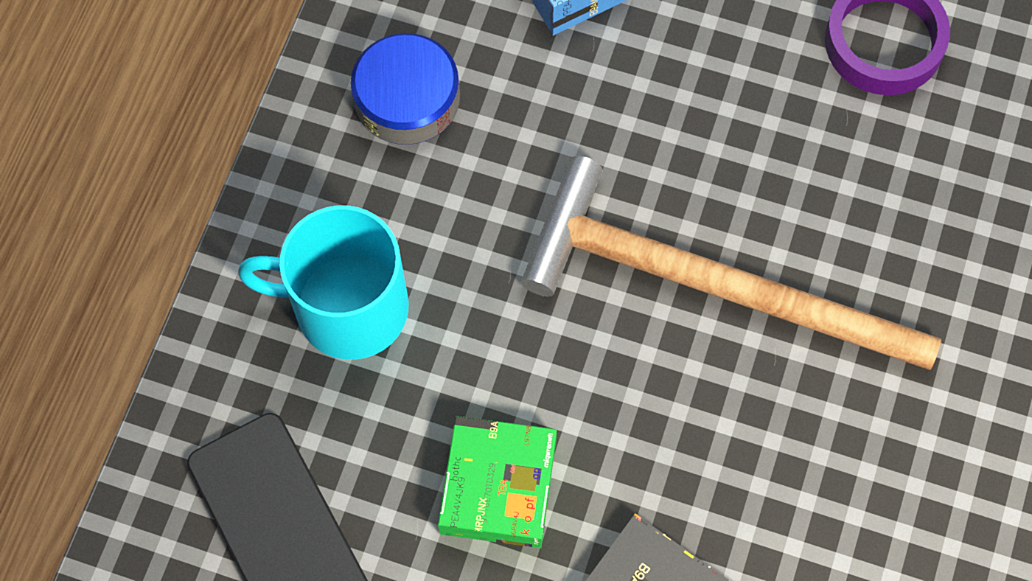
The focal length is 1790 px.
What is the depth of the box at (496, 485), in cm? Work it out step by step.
Real size: about 8.6 cm
Opposite edges: (489, 540), (505, 422)
Size in the image = sqrt((505 - 489)^2 + (540 - 422)^2) = 119 px
Depth = focal length * real size / size in the image = 1790 * 8.6 / 119 = 129.4 cm
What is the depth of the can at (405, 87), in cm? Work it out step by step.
Real size: about 8.9 cm
Opposite edges: (405, 33), (405, 144)
Size in the image = 144 - 33 = 111 px
Depth = focal length * real size / size in the image = 1790 * 8.9 / 111 = 143.5 cm
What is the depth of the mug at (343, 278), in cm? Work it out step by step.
Real size: about 11.5 cm
Opposite edges: (291, 231), (400, 331)
Size in the image = sqrt((400 - 291)^2 + (331 - 231)^2) = 148 px
Depth = focal length * real size / size in the image = 1790 * 11.5 / 148 = 139.1 cm
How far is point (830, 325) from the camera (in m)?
1.343
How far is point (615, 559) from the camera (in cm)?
128.3
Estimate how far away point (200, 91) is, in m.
2.301
